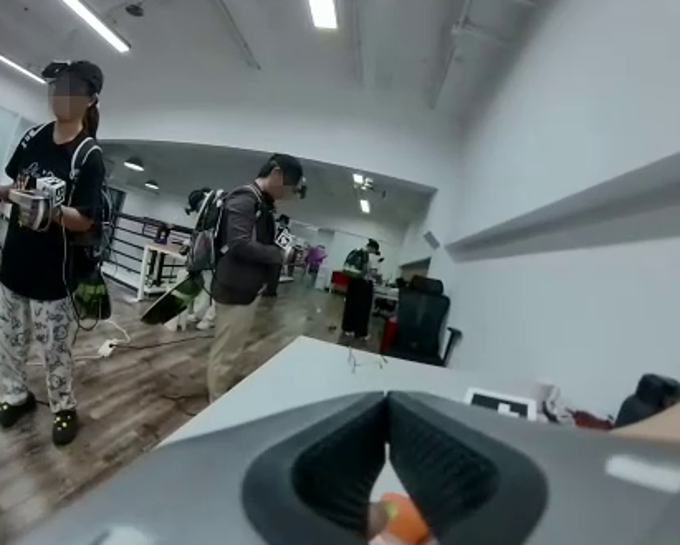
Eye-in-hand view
Measure the surface at (538, 58) to the surface at (272, 254), straight line.
1.87 m

Along the viewing direction, how far away is the surface at (292, 131)?
2.54 m

Depth check: is the surface at (392, 322) in front of the surface at (268, 186) from the camera's point of view?
No

What's the range from the camera to the surface at (396, 123)?
2.46 m

What's the range from the camera to the surface at (578, 227)?
0.78 m

Would you say the surface at (538, 58) lies more than 0.4 m from where the camera is?
Yes

Estimate the distance between the camera and the surface at (272, 254).
1.15 m

